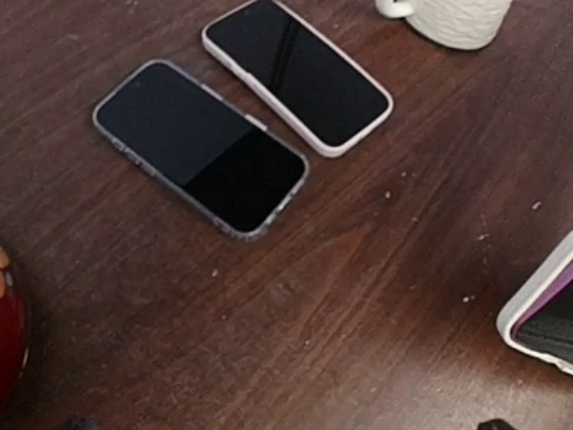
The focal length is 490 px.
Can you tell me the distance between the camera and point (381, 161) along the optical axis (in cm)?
34.5

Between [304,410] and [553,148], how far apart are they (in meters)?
0.293

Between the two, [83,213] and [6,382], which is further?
[83,213]

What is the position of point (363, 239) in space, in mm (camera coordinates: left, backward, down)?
(-51, -319, 16)

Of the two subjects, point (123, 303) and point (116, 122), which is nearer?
point (123, 303)

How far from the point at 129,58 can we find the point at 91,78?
0.034 m

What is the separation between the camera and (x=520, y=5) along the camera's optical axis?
447 millimetres

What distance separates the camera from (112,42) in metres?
0.366

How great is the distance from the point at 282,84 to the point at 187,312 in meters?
0.175

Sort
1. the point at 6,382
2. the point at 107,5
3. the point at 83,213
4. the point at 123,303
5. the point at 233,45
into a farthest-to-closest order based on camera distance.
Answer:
1. the point at 107,5
2. the point at 233,45
3. the point at 83,213
4. the point at 123,303
5. the point at 6,382

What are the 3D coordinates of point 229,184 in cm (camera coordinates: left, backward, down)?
(3.7, -31.5, -2.0)

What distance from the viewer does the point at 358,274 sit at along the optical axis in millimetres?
309

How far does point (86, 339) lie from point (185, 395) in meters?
0.070

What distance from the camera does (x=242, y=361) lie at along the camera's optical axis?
280 mm

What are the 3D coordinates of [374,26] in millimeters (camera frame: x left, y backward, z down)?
(-77, -403, -165)

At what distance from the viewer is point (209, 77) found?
360 mm

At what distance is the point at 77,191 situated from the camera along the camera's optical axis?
0.311 metres

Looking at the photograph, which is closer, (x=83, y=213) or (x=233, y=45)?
(x=83, y=213)

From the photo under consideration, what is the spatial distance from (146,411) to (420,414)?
0.539 feet

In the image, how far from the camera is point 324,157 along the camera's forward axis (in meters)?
0.342

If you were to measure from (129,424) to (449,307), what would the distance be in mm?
213

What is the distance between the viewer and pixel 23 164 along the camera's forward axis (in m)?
0.314

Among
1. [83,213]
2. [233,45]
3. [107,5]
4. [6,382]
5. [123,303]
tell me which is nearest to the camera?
[6,382]
